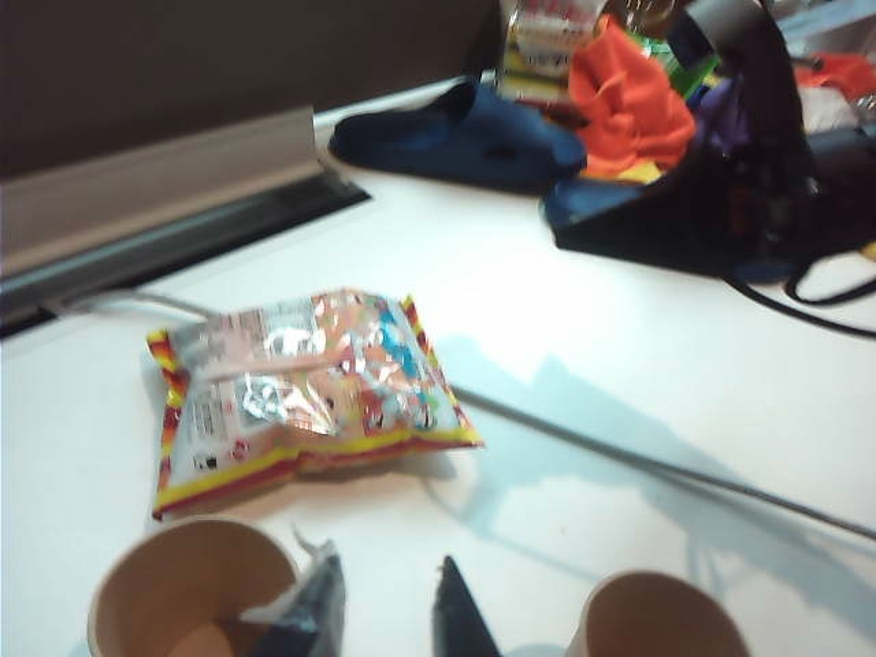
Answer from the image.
What's the lateral misalignment of the paper cup at x=171, y=598 relative to the jaws? Give it in m.
0.116 metres to the left or so.
in my own camera frame should I move up or down so I'm pointing straight at the paper cup at x=171, y=598
Camera frame says down.
0.24 metres forward along the gripper axis — would that still leave it short of the paper cup at x=171, y=598? True or false?
False.
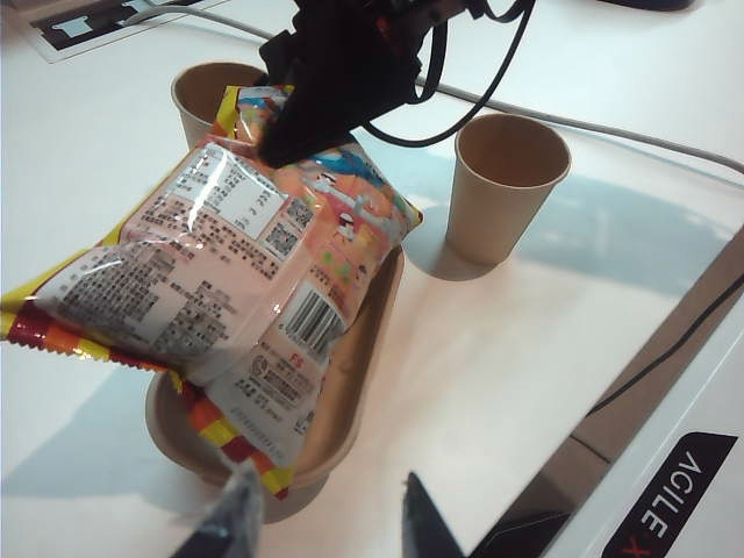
What's the lateral misalignment of the paper cup at x=513, y=159 relative to the jaws? Give it in m.
0.102 metres to the right or so.
0.5 metres forward along the gripper axis — would that still leave it short of the paper cup at x=513, y=159? True or false?
False.
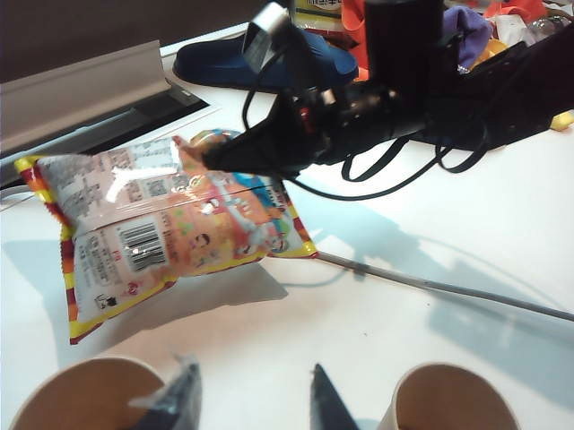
What's the lateral misalignment of the paper cup at x=437, y=396 relative to the jaws? Give it in m.
0.101 metres to the right or so.
0.2 metres forward along the gripper axis — would that still leave it short of the paper cup at x=437, y=396? True or false?
False.
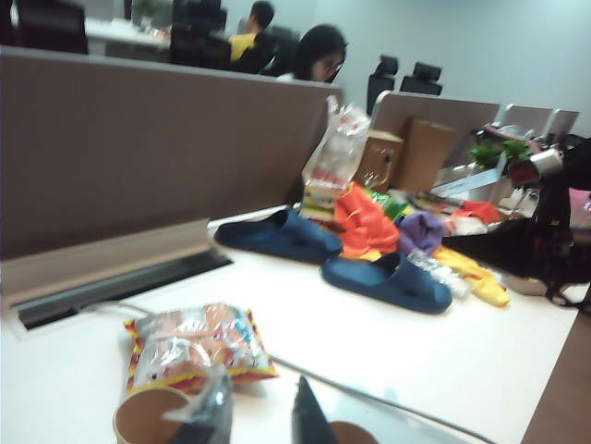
What's the lateral misalignment of the paper cup at x=138, y=423 relative to the jaws? Give it in m.
0.161 metres to the left or so.
0.12 metres forward along the gripper axis — would that still leave it short of the paper cup at x=138, y=423? True or false?
True.
